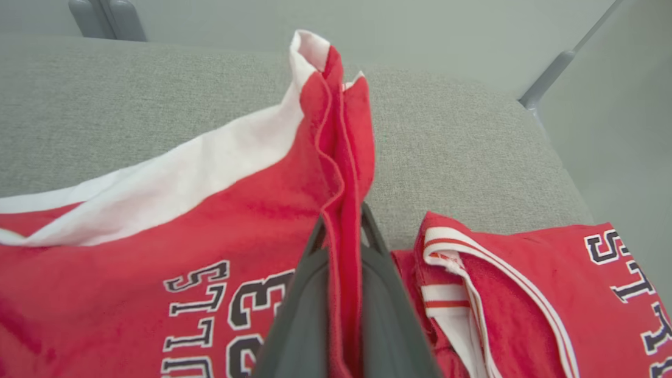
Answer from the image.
which is deeper the surface at (612, 335) or the surface at (557, 230)
Use a full sentence. Answer: Between the surface at (612, 335) and the surface at (557, 230), the one lying at greater depth is the surface at (557, 230).
From where this photo was taken, how far away is the surface at (442, 7)? [centimeters] Use a full sentence. Answer: Relative to the camera, the surface at (442, 7) sits at a depth of 56.8cm.
Tell me the distance from the camera to the surface at (4, 228). [centimeters] Use a full sentence. Answer: The distance from the camera to the surface at (4, 228) is 15.0cm.
i need the depth for the surface at (167, 206)
[centimeters] Use a full sentence. Answer: Measured from the camera, the surface at (167, 206) is 17.3cm away.
Which is further off, the surface at (132, 147) or the surface at (429, 157)? Use a full sentence. Answer: Comparing how far the surface at (132, 147) and the surface at (429, 157) are from the camera, the farther is the surface at (429, 157).
Distance, the surface at (4, 228) to the surface at (557, 230)? [centimeters] Use a full sentence. Answer: The segment joining the surface at (4, 228) and the surface at (557, 230) has a length of 34.9cm.
